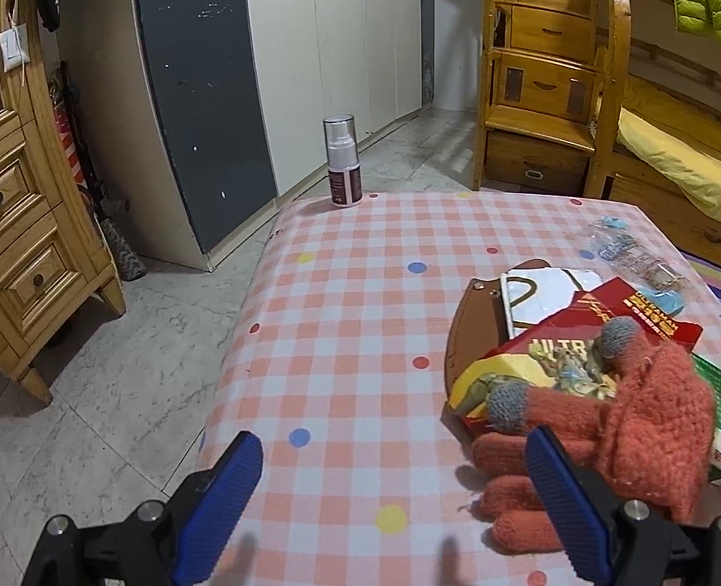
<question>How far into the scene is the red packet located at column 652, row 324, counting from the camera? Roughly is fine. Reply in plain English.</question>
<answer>The red packet located at column 652, row 324 sits 18 centimetres from the camera.</answer>
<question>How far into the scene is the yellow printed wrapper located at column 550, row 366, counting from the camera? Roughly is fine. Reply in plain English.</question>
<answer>The yellow printed wrapper located at column 550, row 366 sits 17 centimetres from the camera.</answer>
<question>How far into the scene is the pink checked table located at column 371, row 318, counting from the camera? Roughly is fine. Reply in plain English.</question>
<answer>The pink checked table located at column 371, row 318 sits 25 centimetres from the camera.</answer>
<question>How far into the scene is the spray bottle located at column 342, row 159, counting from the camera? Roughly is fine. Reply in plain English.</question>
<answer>The spray bottle located at column 342, row 159 sits 35 centimetres from the camera.</answer>
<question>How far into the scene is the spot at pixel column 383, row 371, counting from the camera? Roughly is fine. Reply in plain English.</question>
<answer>The spot at pixel column 383, row 371 sits 22 centimetres from the camera.</answer>
